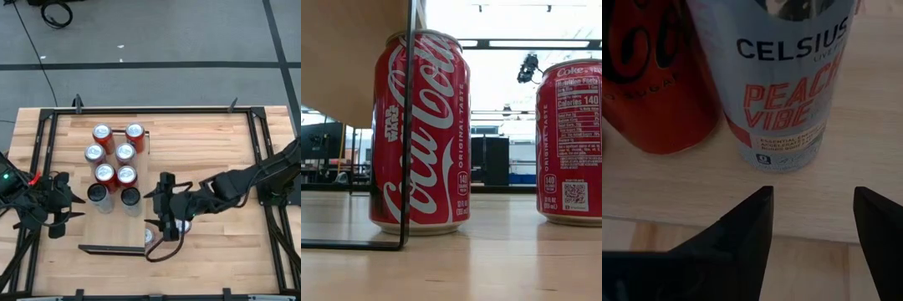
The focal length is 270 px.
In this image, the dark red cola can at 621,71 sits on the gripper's left.
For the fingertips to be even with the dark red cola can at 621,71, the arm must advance 0.015 meters.
